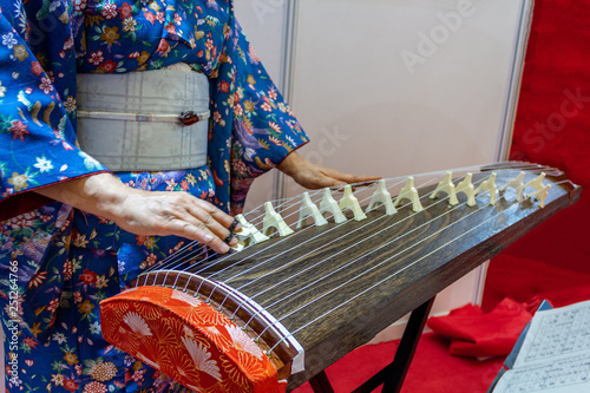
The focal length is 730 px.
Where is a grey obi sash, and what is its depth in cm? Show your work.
Pixel: (144, 119)
Opposite edges: (78, 116), (208, 123)
Apparent span = sqrt((208 - 78)**2 + (123 - 116)**2) = 130 px
Physical span ~ 22.8 cm
Depth = focal length * physical span / apparent span = 730 * 22.8 / 130 = 128.0 cm
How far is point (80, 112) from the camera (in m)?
1.25
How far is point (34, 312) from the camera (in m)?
1.24
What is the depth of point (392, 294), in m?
1.12
